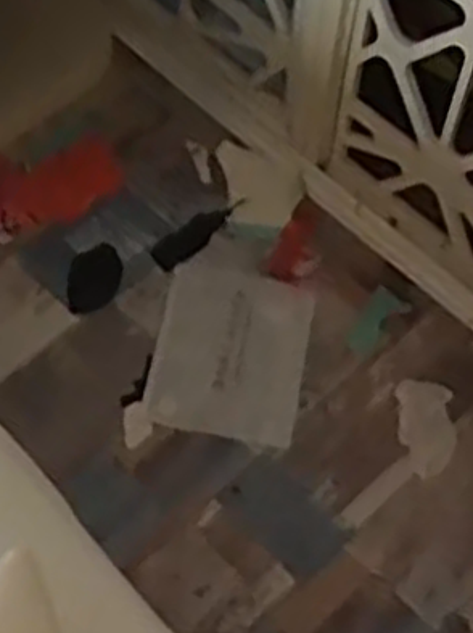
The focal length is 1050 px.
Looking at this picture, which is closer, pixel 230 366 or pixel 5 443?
pixel 5 443

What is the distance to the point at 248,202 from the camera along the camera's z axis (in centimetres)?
151.9

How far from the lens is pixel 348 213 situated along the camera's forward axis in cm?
150.8

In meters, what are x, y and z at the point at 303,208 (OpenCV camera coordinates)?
(0.092, -0.148, 1.518)

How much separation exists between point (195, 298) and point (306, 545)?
37.2cm

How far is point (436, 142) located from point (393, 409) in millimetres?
341

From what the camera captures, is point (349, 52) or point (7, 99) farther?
point (7, 99)

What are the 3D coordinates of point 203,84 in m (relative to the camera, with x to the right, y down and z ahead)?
(-0.050, -0.334, 1.602)

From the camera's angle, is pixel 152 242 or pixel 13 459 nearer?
pixel 13 459

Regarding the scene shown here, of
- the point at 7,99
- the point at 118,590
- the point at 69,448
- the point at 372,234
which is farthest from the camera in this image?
the point at 7,99

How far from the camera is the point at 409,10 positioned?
4.096ft

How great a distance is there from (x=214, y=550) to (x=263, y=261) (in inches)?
16.32

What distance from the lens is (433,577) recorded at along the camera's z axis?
1289 millimetres

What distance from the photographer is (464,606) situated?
1280 mm

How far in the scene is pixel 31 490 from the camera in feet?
3.057

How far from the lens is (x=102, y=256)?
1.440m

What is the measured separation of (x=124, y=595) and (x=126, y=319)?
0.572 m

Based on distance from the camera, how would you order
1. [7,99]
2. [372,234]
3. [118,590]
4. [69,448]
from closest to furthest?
1. [118,590]
2. [69,448]
3. [372,234]
4. [7,99]

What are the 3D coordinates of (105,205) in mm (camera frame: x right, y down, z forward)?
(-185, -154, 1508)

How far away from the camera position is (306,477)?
1.384 metres

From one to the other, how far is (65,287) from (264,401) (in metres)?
0.320

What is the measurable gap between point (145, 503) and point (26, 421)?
0.616 ft

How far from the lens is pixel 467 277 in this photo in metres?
1.433
